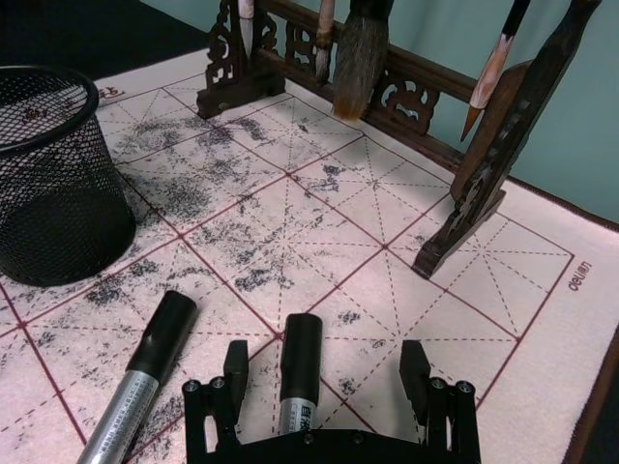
I need the depth offset of the surface at (578,158) relative to the free marker at pixel (145,387), please.
Options: 12.2 cm | 3.0 cm | 7.6 cm | 4.8 cm
12.2 cm
Tell me the distance from the viewpoint to the surface at (300,211).
Options: 13.6 cm | 59.3 cm | 6.5 cm | 28.4 cm
28.4 cm
Length of the straight line joining the free marker at pixel (145,387) and the surface at (55,373)?
Options: 3.9 cm | 5.4 cm
5.4 cm
